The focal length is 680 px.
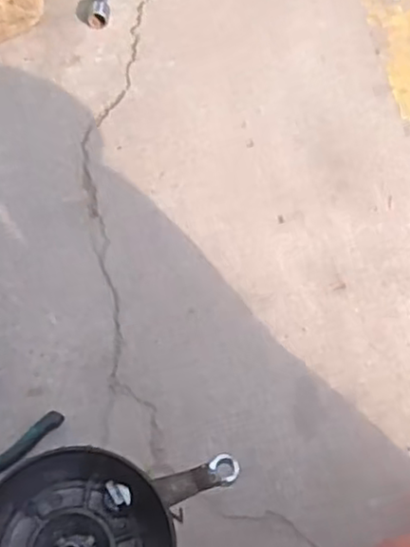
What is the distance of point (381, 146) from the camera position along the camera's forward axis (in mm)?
939

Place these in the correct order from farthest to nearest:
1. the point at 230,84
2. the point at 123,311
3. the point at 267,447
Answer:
the point at 230,84 → the point at 123,311 → the point at 267,447

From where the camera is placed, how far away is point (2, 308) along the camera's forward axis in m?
0.818

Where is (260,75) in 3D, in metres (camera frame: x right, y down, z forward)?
(0.080, -0.286, 0.983)

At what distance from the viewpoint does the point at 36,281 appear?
0.833 m

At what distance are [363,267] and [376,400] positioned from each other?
0.171 metres

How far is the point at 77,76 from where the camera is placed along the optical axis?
0.988 meters

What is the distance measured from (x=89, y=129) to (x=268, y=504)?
55.0 centimetres

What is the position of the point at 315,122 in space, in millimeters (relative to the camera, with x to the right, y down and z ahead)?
(155, -211, 951)

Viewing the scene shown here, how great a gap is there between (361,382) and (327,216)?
0.735 ft

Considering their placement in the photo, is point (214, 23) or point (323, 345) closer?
point (323, 345)

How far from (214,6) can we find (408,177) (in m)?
0.404

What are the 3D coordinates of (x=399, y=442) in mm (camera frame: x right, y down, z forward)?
(217, 188, 760)

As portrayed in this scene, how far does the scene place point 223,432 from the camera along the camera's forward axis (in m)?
0.756

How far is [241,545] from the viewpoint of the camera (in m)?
0.699

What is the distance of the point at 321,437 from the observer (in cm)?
75.6

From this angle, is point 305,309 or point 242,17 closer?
point 305,309

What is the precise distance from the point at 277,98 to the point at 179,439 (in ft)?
1.643

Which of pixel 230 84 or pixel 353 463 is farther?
pixel 230 84

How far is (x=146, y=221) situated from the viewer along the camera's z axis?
875mm

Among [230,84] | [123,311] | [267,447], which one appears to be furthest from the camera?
[230,84]

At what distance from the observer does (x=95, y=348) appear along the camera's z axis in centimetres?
79.8

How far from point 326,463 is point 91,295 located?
0.336 meters
